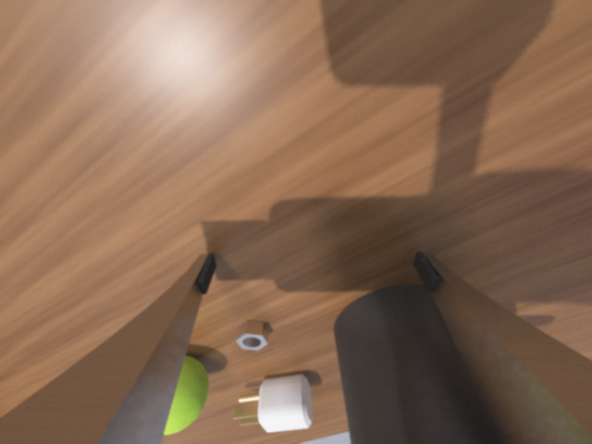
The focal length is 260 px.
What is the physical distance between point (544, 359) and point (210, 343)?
15.9 centimetres

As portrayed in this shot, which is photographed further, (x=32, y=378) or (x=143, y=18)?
(x=32, y=378)

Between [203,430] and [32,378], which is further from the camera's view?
[203,430]

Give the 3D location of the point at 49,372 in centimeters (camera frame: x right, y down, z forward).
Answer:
(-17.3, 10.5, 18.0)

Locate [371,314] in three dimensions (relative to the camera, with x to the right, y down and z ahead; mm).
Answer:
(38, 46, 128)

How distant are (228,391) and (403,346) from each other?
0.16 m

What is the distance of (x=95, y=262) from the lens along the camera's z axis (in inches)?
4.78

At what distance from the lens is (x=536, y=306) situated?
0.15m

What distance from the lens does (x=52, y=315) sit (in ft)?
0.47

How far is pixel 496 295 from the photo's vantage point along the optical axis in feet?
0.46

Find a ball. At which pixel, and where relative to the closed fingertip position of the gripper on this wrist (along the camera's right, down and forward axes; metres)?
[188,396], offset (-0.069, 0.081, 0.026)

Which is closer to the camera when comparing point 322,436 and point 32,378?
point 32,378

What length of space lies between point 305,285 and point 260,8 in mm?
112

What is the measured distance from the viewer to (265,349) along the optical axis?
16.8 cm

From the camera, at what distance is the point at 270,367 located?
18.2 cm

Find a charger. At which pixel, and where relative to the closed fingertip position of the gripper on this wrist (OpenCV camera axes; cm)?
(278, 404), offset (-2.0, 10.4, 5.1)

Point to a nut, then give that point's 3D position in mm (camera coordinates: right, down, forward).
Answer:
(252, 331), at (-24, 62, 145)

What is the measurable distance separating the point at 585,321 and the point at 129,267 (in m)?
0.26

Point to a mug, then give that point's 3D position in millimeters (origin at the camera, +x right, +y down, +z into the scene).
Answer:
(405, 373), at (44, 60, 102)

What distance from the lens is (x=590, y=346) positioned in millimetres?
174

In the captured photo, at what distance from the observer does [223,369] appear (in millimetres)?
182
